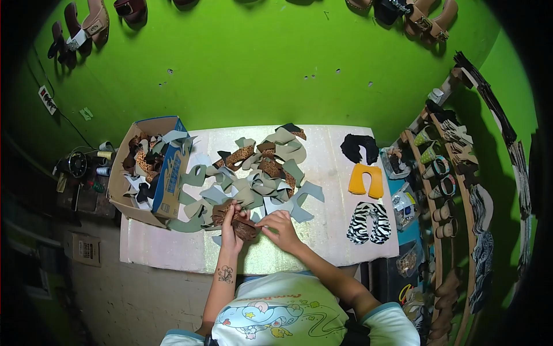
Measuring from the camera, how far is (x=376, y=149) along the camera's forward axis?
2.191ft

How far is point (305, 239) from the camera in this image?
58.0 centimetres

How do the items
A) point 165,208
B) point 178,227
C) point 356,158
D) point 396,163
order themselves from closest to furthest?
point 165,208 → point 178,227 → point 356,158 → point 396,163

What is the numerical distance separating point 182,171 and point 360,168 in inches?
28.24

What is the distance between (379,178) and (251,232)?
0.547m

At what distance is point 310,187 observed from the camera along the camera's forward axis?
0.648 metres

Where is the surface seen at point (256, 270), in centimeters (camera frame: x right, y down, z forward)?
(-5.2, 32.3, 53.1)

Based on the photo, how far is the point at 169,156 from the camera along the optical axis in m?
0.527

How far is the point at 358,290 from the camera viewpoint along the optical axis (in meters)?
0.321

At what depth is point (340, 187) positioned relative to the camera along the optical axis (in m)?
0.652

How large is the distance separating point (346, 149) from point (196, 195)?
63.2cm

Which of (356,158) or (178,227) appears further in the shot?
(356,158)

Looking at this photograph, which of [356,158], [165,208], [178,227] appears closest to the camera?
[165,208]

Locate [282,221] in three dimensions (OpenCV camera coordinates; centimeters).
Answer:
(2.6, 11.9, 43.0)

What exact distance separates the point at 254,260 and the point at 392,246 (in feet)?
1.742

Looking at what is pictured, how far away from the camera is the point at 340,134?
29.33 inches

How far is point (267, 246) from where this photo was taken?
0.570 meters

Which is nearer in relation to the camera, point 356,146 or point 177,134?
point 177,134

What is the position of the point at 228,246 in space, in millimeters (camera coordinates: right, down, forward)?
(-101, 171, 386)

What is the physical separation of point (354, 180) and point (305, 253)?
15.22 inches

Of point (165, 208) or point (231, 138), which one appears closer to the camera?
point (165, 208)

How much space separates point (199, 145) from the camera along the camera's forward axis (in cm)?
71.5

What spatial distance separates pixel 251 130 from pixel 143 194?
0.507 metres
